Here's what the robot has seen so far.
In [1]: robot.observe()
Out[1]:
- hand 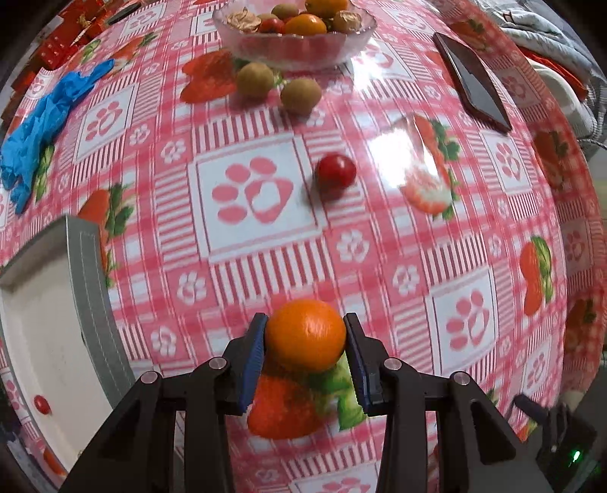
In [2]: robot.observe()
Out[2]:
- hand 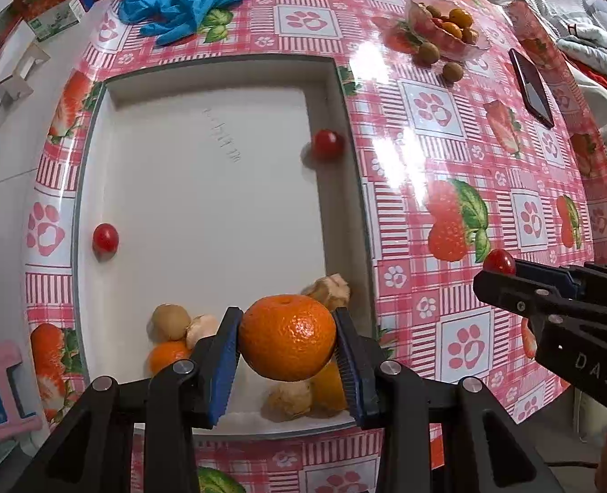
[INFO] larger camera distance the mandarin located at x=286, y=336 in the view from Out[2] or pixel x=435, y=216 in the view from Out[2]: Pixel x=435, y=216 in the view from Out[2]
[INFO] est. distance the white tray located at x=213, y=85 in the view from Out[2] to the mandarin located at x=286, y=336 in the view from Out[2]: 228 mm
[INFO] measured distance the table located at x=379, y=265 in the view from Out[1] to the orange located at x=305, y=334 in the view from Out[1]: 64 mm
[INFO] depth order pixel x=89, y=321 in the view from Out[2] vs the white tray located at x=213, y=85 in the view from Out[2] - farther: The white tray located at x=213, y=85 in the view from Out[2]
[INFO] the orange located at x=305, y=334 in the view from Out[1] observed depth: 95 mm
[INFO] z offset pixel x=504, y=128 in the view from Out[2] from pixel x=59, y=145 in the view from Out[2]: 101 mm
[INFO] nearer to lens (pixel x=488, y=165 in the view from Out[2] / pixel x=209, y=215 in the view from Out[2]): Pixel x=209, y=215 in the view from Out[2]
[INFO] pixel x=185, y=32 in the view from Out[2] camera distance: 216 mm
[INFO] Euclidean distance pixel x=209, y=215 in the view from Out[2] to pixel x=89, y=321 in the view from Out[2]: 129 mm
